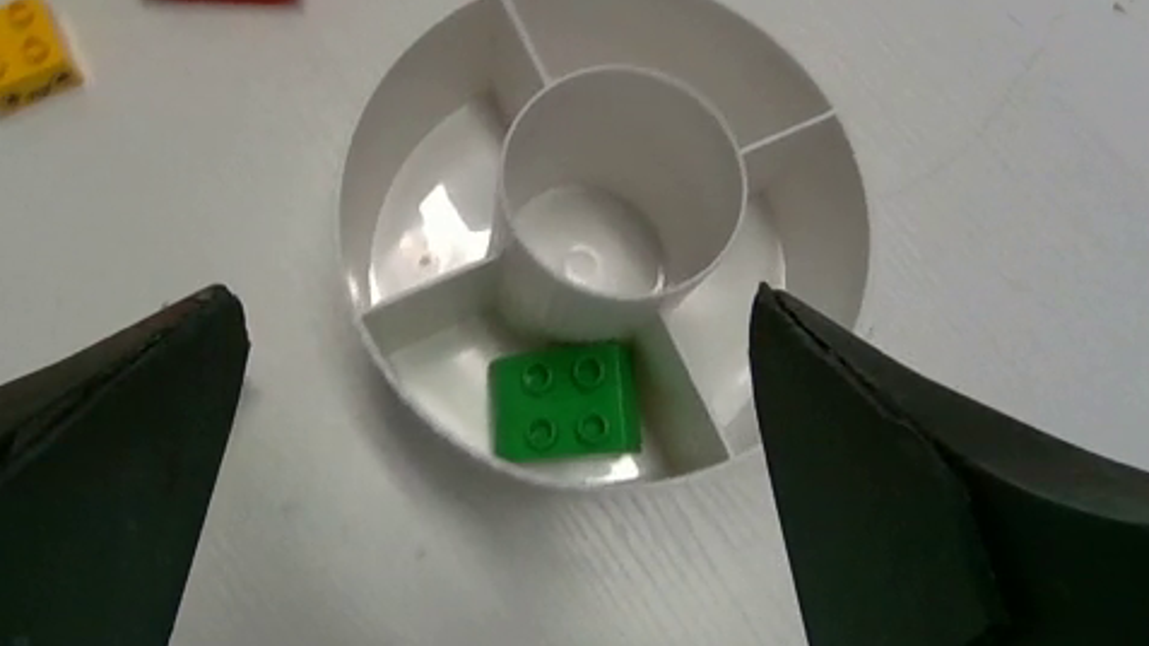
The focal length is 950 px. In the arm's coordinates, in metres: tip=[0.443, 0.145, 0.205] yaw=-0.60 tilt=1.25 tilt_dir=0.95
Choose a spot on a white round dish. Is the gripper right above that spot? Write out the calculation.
White round dish: pixel (856, 194)
Where the gripper would land: (471, 431)
Gap right in the picture ≈ 0.107 m
Gap up in the picture ≈ 0.062 m
Picture right, in the arm's axes = (cos(yaw), sin(yaw)) = (cos(-0.60), sin(-0.60)) = (0.825, -0.565)
Picture up, in the arm's axes = (-sin(yaw), cos(yaw)) = (0.565, 0.825)
Move = gap right × picture right + gap up × picture up = 0.107 × (0.825, -0.565) + 0.062 × (0.565, 0.825) = (0.123, -0.009) m
Target = tip + move = (0.443, 0.145) + (0.123, -0.009) = (0.566, 0.136) m
Distance to move = √(0.123² + (-0.009)²) = 0.123 m
Lined up (within 0.02 m)? 0.123 ≥ 0.02, so no
